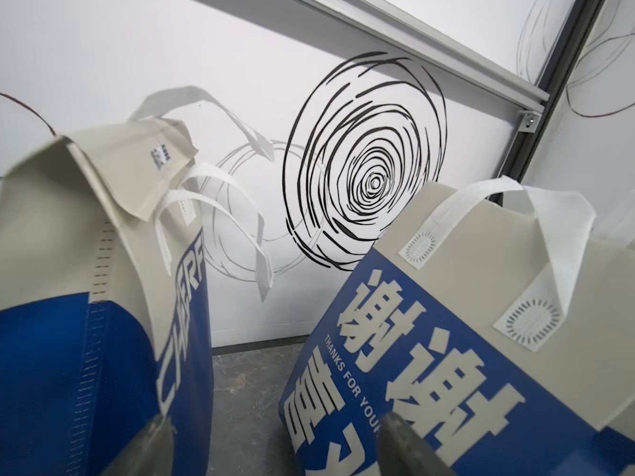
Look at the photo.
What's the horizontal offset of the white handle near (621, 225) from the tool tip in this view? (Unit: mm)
right 270 mm
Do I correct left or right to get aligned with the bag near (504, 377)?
right
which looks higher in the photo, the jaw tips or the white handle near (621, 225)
the white handle near (621, 225)
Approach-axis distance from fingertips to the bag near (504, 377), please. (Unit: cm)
6.2 cm
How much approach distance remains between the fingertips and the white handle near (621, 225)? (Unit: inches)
6.4 in
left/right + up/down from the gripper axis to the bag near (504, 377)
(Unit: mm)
right 127 mm, down 49 mm
